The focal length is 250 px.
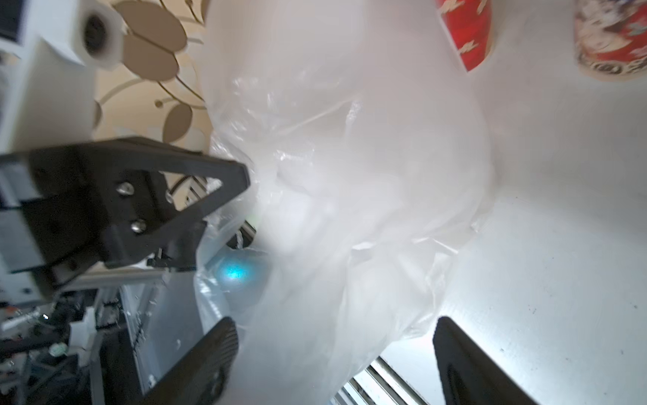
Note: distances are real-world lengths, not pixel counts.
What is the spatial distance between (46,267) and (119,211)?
1.39 inches

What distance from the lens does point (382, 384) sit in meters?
0.301

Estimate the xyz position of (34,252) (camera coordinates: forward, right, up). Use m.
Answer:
(0.119, -0.129, -0.020)

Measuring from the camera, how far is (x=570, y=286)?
0.669 feet

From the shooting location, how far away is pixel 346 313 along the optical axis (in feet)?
1.128

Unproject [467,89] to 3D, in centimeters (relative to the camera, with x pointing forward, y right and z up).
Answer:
(27.0, 16.3, 11.8)

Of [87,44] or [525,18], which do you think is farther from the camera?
[525,18]

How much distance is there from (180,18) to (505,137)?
71.6 cm

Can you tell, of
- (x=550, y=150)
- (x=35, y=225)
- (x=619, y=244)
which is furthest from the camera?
(x=550, y=150)

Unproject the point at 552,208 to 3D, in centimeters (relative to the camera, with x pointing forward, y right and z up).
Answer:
(21.5, 20.4, -0.4)

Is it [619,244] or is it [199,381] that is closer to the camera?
[199,381]

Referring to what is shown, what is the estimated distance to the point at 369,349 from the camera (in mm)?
316

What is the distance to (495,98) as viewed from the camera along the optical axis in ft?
0.822

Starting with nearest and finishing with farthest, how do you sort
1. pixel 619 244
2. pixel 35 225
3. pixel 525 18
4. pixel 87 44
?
pixel 35 225
pixel 87 44
pixel 619 244
pixel 525 18

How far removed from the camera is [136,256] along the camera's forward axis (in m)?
0.151

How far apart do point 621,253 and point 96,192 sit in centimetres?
35.6

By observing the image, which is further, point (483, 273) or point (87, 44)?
point (483, 273)

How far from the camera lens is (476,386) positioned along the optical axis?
0.072 metres

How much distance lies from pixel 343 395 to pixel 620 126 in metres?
0.386

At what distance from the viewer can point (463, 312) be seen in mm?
253

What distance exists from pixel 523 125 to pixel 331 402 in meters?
0.380

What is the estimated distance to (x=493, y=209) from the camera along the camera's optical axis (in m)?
0.244
